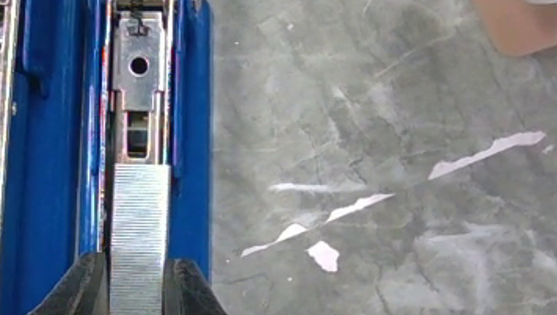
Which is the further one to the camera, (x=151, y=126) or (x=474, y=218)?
(x=474, y=218)

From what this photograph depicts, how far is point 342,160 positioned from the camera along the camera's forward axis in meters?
0.184

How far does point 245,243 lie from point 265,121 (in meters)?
0.033

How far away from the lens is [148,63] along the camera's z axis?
5.94 inches

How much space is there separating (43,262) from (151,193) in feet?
0.144

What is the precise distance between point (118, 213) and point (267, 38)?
0.066 meters

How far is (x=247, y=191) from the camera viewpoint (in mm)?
182

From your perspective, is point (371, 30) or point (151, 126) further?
point (371, 30)

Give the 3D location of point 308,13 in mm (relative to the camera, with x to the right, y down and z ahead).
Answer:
(7, -38, 183)

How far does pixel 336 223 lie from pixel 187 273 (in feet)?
0.210

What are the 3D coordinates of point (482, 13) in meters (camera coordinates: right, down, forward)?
(0.050, -0.036, 0.184)

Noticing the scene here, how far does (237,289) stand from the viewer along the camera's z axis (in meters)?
0.182

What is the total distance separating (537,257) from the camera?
18.8cm

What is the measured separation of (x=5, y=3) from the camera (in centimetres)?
15.1

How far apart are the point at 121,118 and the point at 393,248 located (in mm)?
81

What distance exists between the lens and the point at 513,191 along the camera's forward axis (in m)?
0.187

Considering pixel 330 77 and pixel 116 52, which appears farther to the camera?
pixel 330 77

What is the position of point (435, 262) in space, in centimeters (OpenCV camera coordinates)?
(4.0, 2.8, 18.6)

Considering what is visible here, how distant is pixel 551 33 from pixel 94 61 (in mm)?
106

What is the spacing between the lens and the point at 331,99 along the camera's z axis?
0.602ft

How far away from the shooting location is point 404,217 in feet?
0.607
